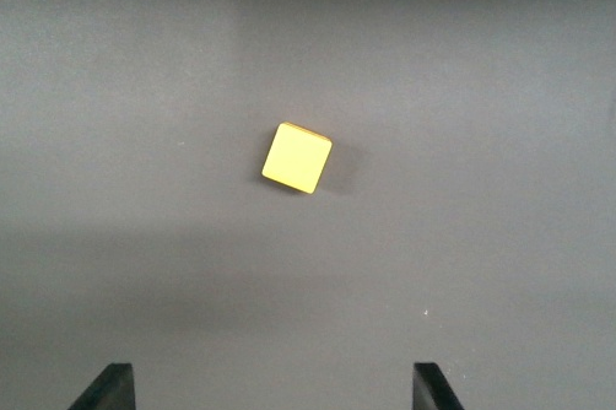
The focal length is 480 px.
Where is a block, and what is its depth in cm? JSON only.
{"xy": [298, 154], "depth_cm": 42.7}
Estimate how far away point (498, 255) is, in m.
0.490
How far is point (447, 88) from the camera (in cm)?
45.9
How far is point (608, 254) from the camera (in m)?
0.486
